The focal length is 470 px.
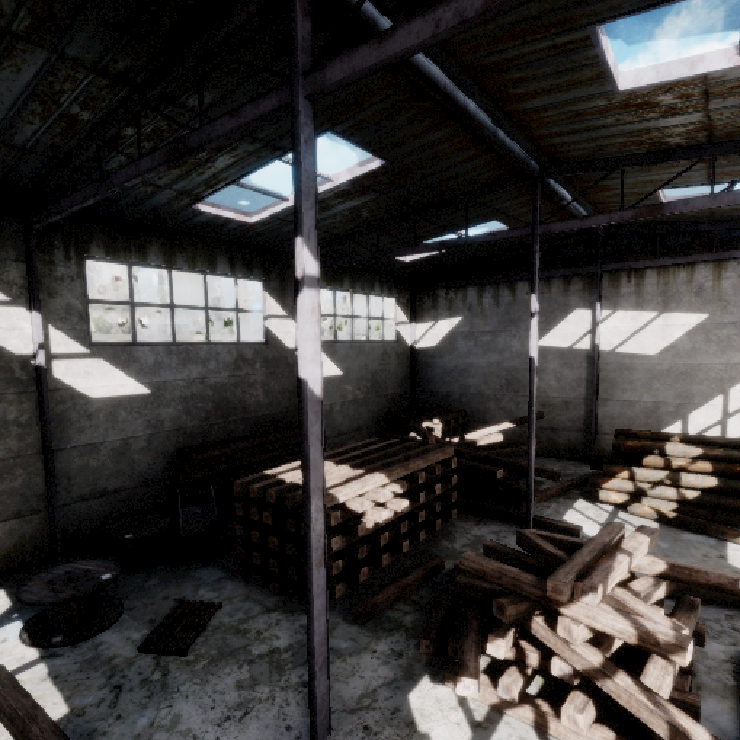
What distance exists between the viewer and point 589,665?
5.23 meters

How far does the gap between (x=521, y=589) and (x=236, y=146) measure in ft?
28.2

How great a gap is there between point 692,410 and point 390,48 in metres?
16.8

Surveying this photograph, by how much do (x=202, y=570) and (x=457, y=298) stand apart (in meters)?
15.7

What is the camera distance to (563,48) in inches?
260

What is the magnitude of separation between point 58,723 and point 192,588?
336cm

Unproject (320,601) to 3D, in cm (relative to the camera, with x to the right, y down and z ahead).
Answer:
(-59, 269, 522)

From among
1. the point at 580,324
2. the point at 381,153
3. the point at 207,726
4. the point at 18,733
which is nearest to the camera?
the point at 18,733

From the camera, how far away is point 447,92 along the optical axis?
751 cm

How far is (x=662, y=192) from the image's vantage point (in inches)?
525

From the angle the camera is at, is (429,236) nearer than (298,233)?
No

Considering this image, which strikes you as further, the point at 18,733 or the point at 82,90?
the point at 82,90

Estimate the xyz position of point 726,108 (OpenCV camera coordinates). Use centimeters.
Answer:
(571, -419, 812)

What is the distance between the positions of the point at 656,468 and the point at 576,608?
963 centimetres

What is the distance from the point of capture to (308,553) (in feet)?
16.7

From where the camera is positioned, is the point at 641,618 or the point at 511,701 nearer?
the point at 641,618

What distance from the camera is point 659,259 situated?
1675cm

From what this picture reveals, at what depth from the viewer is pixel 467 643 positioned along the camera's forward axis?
19.1ft

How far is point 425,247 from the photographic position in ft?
43.1

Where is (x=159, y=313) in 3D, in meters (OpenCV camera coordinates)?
(-26.77, -7.01, 57.69)

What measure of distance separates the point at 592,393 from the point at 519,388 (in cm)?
273

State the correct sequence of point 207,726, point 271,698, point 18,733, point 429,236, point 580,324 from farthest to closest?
point 580,324
point 429,236
point 271,698
point 207,726
point 18,733

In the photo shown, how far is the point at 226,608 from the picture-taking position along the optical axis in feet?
26.5
